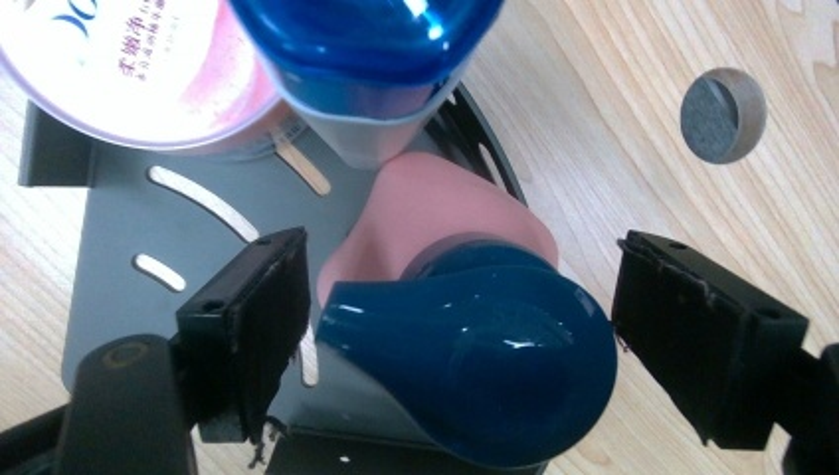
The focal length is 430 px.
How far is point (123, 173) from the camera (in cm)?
19.2
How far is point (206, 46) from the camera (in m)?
0.126
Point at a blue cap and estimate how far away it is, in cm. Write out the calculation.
Pixel: (475, 367)
Edges: (379, 382), (614, 350)
Span in the image = √((614 - 379)² + (382 - 350)²) = 237 px
Actual span ≈ 4.3 cm
Depth = focal length × actual span / span in the image = 430 × 4.3 / 237 = 7.8 cm
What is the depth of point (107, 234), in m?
0.194
